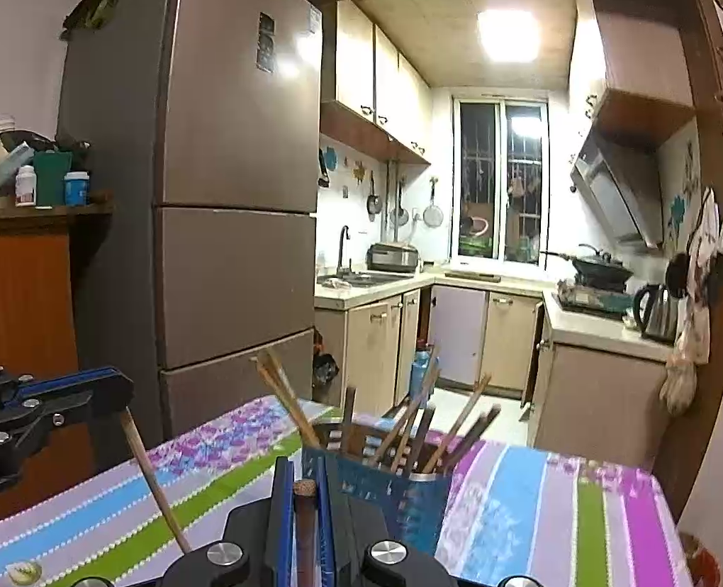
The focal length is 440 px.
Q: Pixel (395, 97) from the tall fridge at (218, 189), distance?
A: about 1.91 m
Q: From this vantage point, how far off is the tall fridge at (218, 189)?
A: about 0.92 m
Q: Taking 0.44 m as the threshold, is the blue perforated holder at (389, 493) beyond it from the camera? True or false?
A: false
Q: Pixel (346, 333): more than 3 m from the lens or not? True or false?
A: false
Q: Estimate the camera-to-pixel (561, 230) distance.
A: about 3.09 m
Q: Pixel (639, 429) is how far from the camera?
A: about 1.30 m
